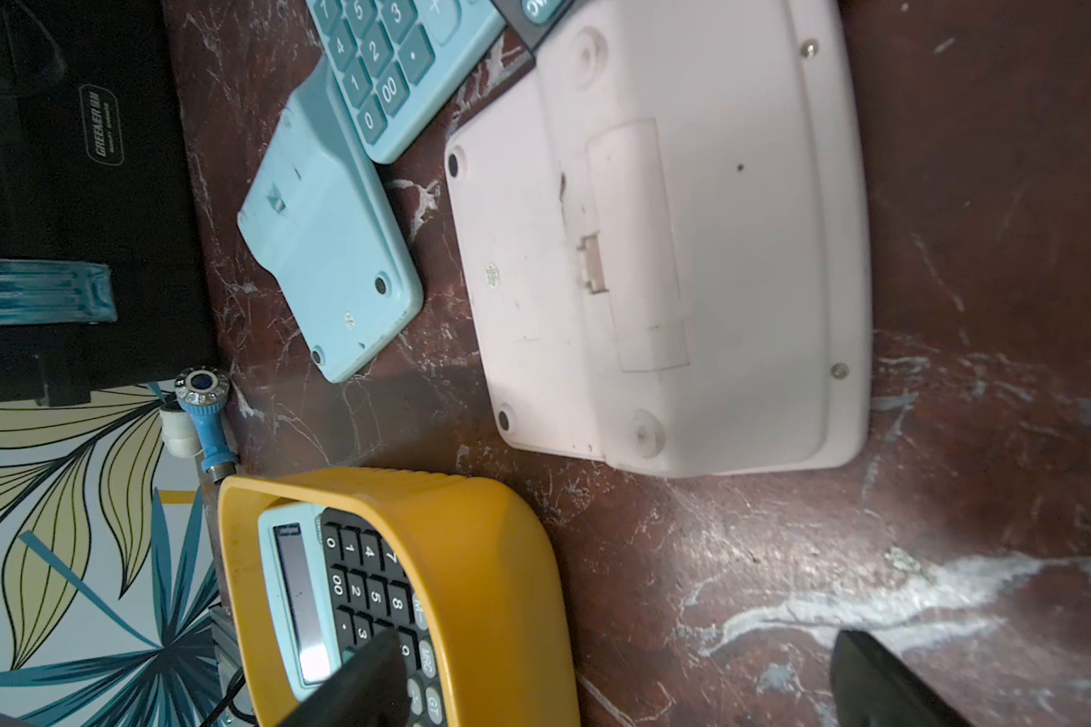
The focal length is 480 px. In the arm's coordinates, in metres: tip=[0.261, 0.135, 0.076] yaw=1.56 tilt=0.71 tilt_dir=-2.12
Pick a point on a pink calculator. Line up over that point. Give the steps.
Pink calculator: at (670, 224)
Where the gripper would land: (752, 533)
Offset right in the picture ≈ -0.009 m
Offset up in the picture ≈ 0.084 m
Picture right, in the arm's axes = (cos(yaw), sin(yaw)) = (cos(1.56), sin(1.56)) = (0.011, 1.000)
Picture up, in the arm's axes = (-sin(yaw), cos(yaw)) = (-1.000, 0.011)
Move = offset right · picture right + offset up · picture up = -0.009 · (0.011, 1.000) + 0.084 · (-1.000, 0.011) = (-0.084, -0.008) m
Target = tip + move = (0.261, 0.135) + (-0.084, -0.008) = (0.177, 0.127) m
Distance to move = √((-0.084)² + (-0.008)²) = 0.084 m
Already lined up (within 0.02 m)? 0.084 ≥ 0.02, so no
